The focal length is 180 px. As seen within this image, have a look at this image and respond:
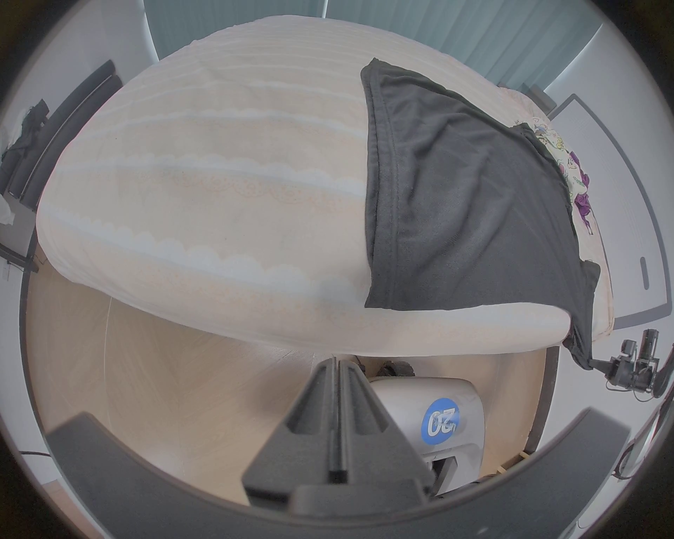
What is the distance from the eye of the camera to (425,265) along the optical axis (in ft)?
0.389

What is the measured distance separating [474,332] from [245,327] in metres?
0.198

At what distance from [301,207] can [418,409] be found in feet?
1.251

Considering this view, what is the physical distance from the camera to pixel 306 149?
0.450 ft

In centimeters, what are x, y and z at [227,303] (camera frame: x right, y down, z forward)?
(-7.3, 2.3, 11.2)

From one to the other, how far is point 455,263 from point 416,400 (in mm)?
306

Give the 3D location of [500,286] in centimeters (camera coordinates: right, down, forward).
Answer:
(14.9, 1.5, 13.0)

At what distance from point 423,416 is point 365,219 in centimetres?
36.5

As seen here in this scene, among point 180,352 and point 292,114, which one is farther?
point 180,352

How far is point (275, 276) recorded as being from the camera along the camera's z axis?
0.364 feet

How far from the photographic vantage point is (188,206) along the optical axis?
10.9 centimetres

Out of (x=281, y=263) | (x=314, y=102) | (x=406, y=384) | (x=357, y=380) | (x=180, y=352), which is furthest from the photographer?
(x=180, y=352)

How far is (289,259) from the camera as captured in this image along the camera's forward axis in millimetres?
113

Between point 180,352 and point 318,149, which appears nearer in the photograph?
point 318,149

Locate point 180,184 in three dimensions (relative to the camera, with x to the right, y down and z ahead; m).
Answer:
(-0.125, -0.069, 0.112)

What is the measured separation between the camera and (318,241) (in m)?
0.119

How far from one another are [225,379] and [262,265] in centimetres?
54.7

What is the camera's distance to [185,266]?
0.104 meters

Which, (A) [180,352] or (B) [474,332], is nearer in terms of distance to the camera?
(B) [474,332]

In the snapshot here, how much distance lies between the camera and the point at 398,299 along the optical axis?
117mm

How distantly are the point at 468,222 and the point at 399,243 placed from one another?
0.262ft

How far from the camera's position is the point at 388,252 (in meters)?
0.116

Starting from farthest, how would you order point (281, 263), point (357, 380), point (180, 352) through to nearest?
point (180, 352) → point (281, 263) → point (357, 380)
